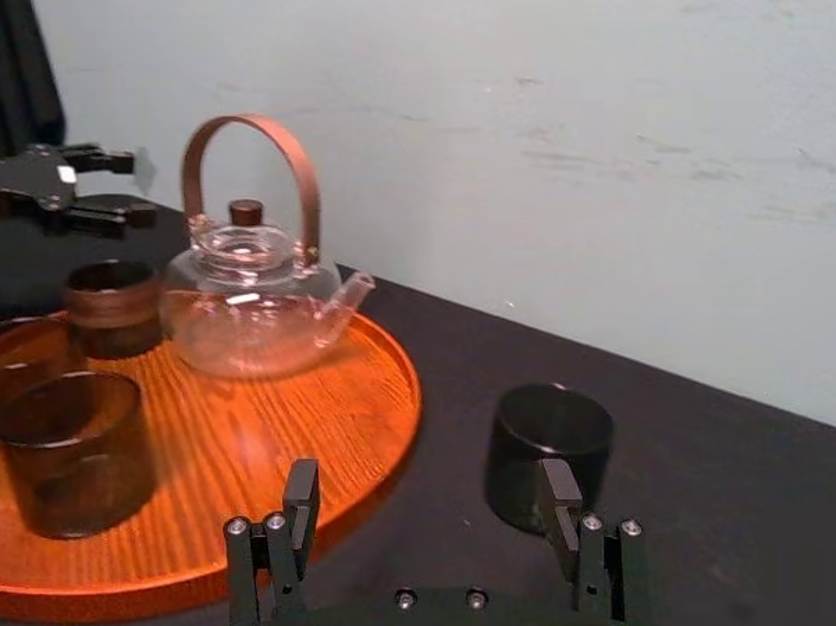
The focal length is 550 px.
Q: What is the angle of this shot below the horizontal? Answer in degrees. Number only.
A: 25
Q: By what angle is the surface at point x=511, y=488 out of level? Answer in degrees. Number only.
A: 90
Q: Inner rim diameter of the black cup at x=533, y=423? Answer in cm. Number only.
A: 6
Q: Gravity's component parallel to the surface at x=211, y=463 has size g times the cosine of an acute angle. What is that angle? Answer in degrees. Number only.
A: 89
